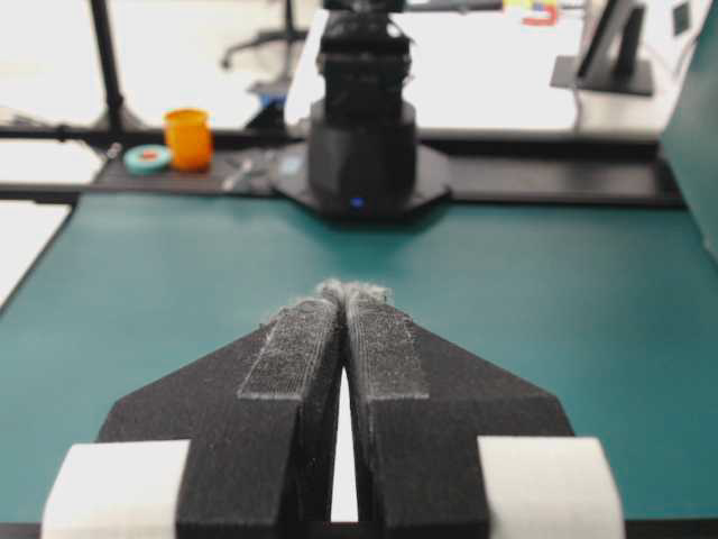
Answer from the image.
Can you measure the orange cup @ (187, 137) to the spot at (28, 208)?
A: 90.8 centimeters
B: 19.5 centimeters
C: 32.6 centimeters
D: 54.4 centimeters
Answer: B
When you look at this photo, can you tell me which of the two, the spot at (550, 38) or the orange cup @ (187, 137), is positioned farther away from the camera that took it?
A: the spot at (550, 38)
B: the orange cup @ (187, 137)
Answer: A
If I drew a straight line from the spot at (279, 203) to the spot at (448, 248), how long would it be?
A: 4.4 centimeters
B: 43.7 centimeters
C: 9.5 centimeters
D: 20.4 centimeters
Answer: D
